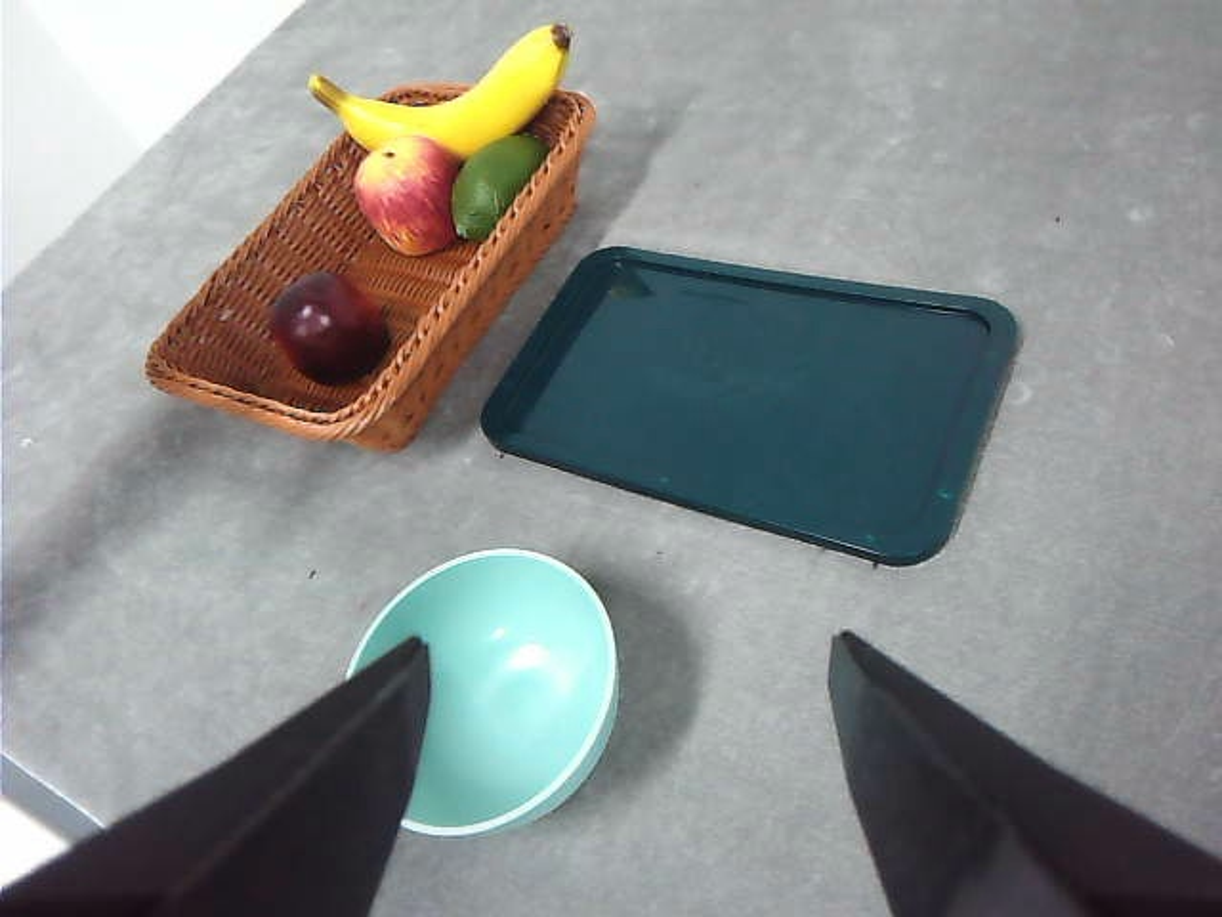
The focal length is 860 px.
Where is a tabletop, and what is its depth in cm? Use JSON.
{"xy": [1070, 633], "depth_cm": 35.4}
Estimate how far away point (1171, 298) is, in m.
0.43
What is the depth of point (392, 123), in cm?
57.0
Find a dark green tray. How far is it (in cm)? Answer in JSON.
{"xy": [755, 392], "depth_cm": 46.4}
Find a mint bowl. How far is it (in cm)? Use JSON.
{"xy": [493, 690], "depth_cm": 40.7}
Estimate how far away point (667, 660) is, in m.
0.40
